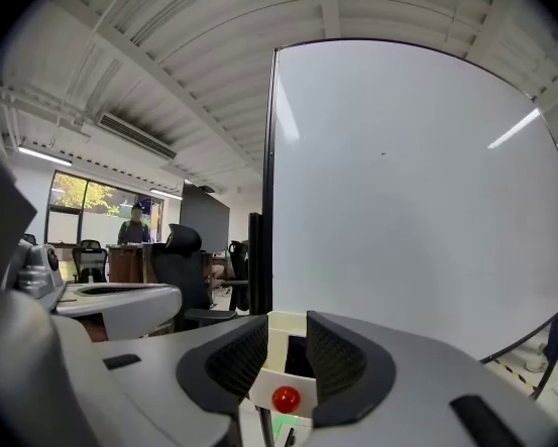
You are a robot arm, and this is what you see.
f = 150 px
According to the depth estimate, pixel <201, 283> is 36.6 inches from the camera.
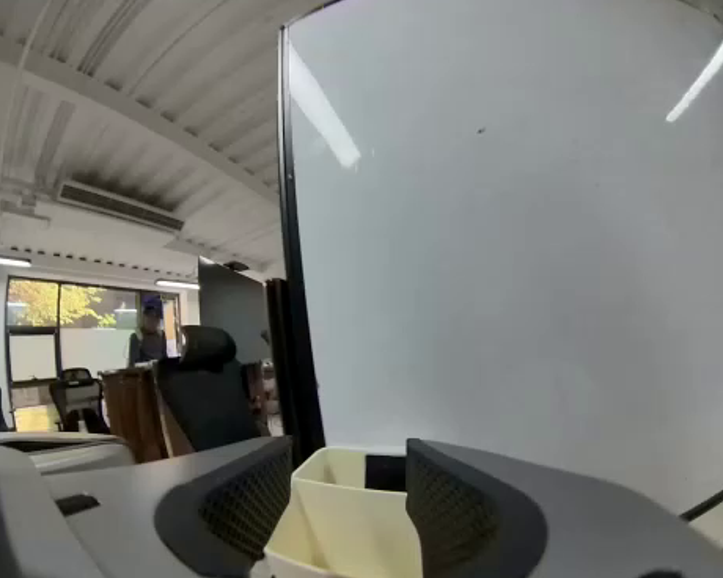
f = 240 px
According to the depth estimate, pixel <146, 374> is 41.6 inches from the camera.
